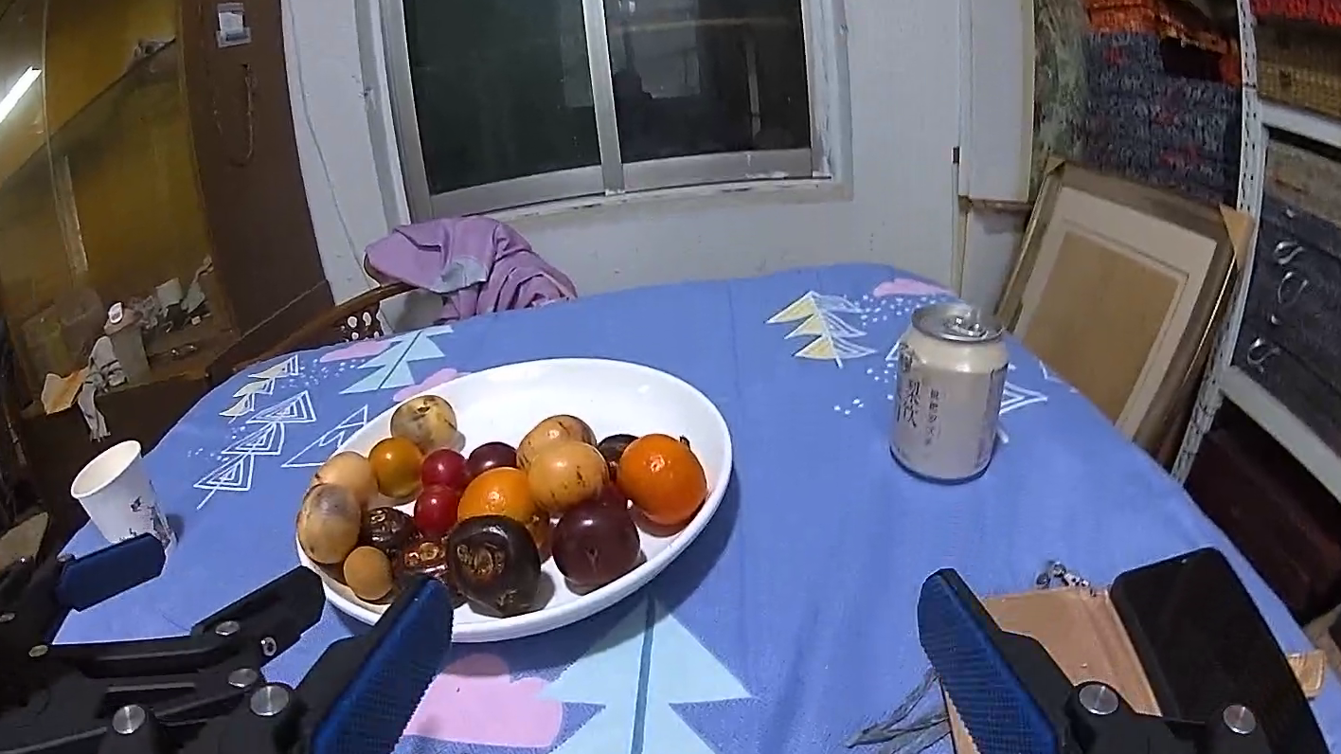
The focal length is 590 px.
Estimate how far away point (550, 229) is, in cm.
136.5
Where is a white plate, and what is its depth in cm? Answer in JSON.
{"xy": [623, 397], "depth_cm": 40.0}
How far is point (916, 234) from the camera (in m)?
1.379
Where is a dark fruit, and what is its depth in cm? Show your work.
Location: (597, 543)
Edges: (557, 564), (632, 522)
Span in pixels = sqrt((632 - 557)^2 + (564 - 522)^2) = 86 px
True span ≈ 3.9 cm
Distance = focal length * true span / span in pixels = 590 * 3.9 / 86 = 26.8 cm
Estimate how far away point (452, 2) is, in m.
1.149
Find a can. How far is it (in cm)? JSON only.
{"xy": [955, 359], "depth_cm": 28.2}
